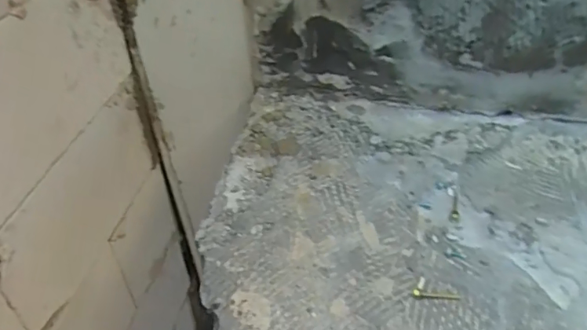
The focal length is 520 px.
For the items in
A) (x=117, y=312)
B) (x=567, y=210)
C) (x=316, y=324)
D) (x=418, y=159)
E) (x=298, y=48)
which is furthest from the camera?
(x=117, y=312)

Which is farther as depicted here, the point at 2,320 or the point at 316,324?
the point at 2,320

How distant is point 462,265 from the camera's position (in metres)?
0.57

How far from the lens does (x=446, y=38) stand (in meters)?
0.70

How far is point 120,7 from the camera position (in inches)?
32.12

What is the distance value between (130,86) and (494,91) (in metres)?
0.58

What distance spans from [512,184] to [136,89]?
0.62m

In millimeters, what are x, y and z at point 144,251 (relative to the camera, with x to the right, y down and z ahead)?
(-282, 164, 978)

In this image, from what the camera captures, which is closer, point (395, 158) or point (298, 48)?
point (395, 158)

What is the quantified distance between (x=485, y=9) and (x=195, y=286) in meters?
0.89

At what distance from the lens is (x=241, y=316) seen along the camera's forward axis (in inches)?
20.90

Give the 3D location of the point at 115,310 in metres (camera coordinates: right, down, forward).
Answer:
(-0.309, 0.253, 0.900)

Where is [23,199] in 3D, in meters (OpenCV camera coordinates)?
(-0.332, 0.042, 0.639)

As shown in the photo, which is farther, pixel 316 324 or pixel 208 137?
pixel 208 137

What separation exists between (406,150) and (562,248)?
0.749 ft

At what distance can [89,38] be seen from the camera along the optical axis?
75.8 cm

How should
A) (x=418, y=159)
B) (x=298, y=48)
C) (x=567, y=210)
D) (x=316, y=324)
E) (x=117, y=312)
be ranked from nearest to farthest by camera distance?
(x=316, y=324), (x=567, y=210), (x=418, y=159), (x=298, y=48), (x=117, y=312)

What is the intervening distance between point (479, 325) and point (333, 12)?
45.1 centimetres

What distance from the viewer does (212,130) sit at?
36.56 inches

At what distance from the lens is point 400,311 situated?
0.53 metres

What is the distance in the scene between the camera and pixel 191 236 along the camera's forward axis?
1169 millimetres

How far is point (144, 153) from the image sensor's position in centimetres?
95.5

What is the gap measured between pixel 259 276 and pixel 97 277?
1.255 feet
